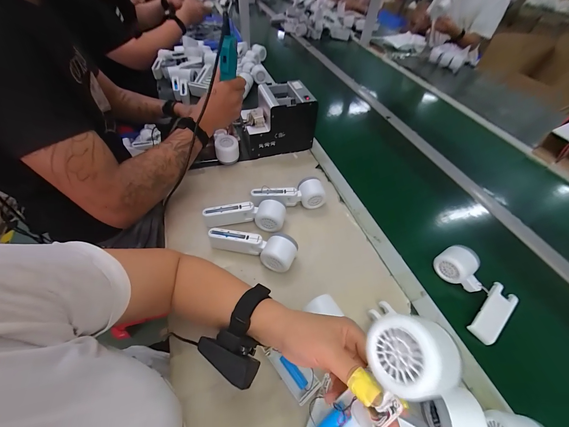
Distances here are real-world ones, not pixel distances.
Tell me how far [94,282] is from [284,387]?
282mm

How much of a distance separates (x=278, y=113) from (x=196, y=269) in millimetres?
416

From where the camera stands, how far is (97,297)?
0.217 meters

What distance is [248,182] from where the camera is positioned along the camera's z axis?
0.601 metres

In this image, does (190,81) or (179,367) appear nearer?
(179,367)

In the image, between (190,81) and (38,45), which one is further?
(190,81)

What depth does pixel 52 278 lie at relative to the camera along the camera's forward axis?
0.192 metres

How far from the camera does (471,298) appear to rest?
0.444m

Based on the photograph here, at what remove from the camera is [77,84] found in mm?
441

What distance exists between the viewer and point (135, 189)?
422 mm

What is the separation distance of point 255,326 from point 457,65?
1.435 meters

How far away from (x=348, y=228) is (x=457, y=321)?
0.825 ft

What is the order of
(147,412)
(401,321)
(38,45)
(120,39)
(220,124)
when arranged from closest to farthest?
1. (401,321)
2. (147,412)
3. (38,45)
4. (220,124)
5. (120,39)

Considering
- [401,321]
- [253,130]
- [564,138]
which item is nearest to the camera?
[401,321]

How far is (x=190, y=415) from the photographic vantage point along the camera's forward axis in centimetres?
32.5

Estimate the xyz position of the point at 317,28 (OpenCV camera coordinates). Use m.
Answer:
(0.177, -0.979, 1.277)

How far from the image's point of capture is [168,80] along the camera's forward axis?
33.78 inches

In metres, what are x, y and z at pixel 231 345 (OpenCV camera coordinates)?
(-0.058, 0.144, 0.264)

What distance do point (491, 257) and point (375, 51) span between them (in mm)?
1148

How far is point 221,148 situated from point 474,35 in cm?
149.8

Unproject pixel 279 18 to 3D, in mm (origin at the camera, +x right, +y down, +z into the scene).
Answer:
(-31, -1159, 1437)

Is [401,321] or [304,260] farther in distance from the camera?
[304,260]

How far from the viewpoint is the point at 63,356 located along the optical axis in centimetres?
18.4
